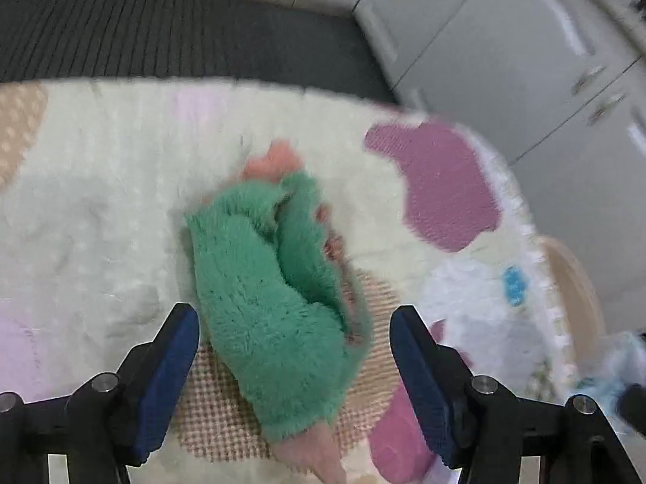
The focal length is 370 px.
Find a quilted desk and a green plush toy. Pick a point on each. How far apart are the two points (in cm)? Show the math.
Quilted desk: pixel (0, 221), depth ≈ 13.8 cm
Green plush toy: pixel (273, 293), depth ≈ 13.5 cm
Gap in the image plane ≈ 13.9 cm
Depth gap = 13.8 - 13.5 = 0.3 cm
Straight-line distance = sqrt(gap in the image plane^2 + depth gap^2) = sqrt(13.9^2 + 0.3^2) = 13.9 cm
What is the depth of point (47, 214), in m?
0.149
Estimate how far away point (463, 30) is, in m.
0.800
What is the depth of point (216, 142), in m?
0.201
